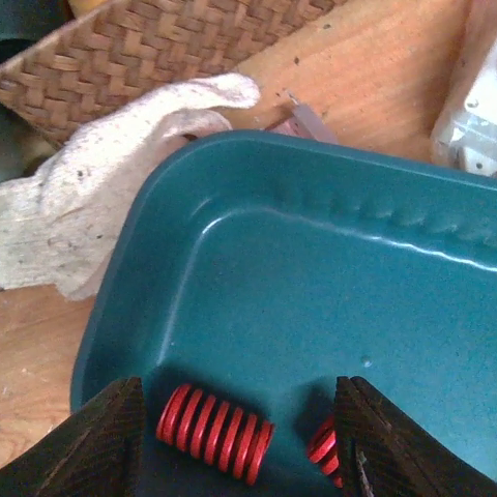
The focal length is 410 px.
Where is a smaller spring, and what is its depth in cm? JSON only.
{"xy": [322, 449], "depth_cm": 17.9}
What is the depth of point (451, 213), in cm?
18.3
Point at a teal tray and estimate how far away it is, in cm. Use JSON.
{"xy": [281, 264], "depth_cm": 22.7}
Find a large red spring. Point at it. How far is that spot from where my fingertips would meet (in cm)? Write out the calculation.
Where the fingertips would meet: at (236, 395), depth ≈ 9.5 cm
Large red spring: at (228, 437), depth ≈ 18.4 cm
Forward = object depth − fingertip depth = 18.4 − 9.5 = 8.9 cm
Right of the fingertips ≈ -0.3 cm
Down from the fingertips ≈ 5.0 cm
Straight-line distance = √(forward² + right² + down²) = √(8.9² + (-0.3)² + 5.0²) = 10.2 cm
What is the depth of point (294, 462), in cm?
20.3
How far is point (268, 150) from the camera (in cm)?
18.1
